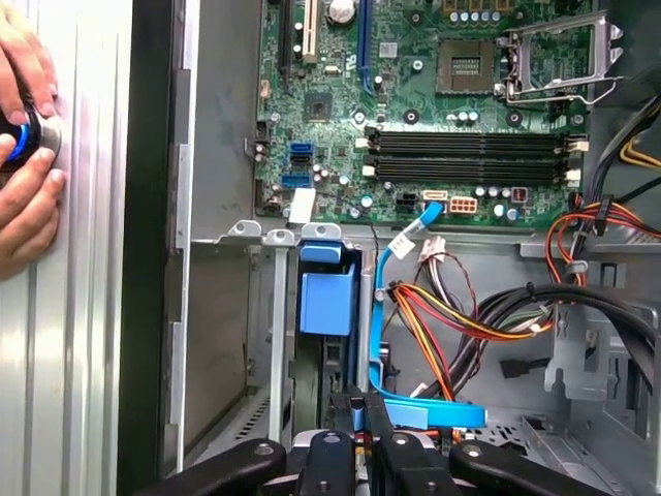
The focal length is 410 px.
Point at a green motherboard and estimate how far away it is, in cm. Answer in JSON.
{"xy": [384, 116], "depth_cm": 31.0}
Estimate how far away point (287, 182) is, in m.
0.32
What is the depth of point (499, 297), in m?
0.27
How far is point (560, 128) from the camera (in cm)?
29.4
